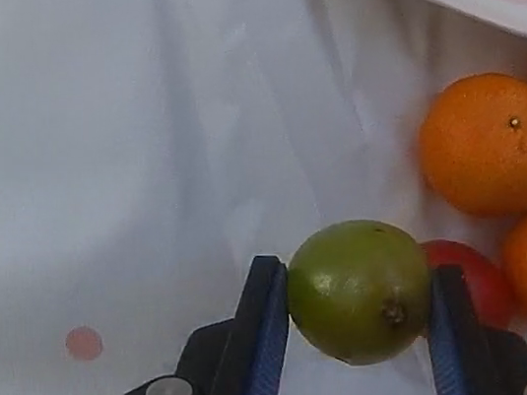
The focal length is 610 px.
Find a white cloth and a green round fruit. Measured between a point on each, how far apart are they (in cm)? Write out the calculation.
White cloth: pixel (8, 34), depth ≈ 14.8 cm
Green round fruit: pixel (359, 279), depth ≈ 11.2 cm
Gap across the image ≈ 11.2 cm
Depth gap = 14.8 - 11.2 = 3.6 cm
Distance = √(gap across the image² + depth gap²) = √(11.2² + 3.6²) = 11.8 cm
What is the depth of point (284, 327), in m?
0.107
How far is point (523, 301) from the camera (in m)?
0.177
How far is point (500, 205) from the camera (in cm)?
17.6
